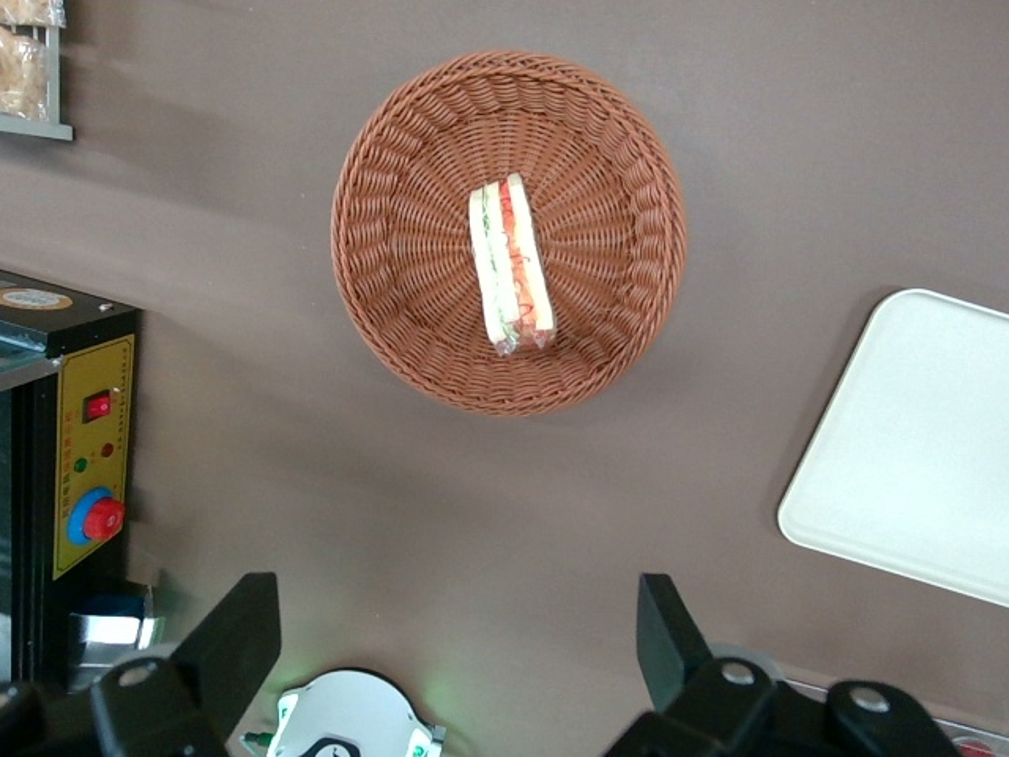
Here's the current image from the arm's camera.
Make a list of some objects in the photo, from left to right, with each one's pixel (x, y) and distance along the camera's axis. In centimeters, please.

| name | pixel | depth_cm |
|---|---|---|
| gray metal rack | [52, 128] | 54.5 |
| black and yellow machine | [68, 357] | 52.2 |
| plastic-wrapped bread | [517, 311] | 45.0 |
| brown wicker basket | [603, 186] | 52.3 |
| white tray | [905, 469] | 58.1 |

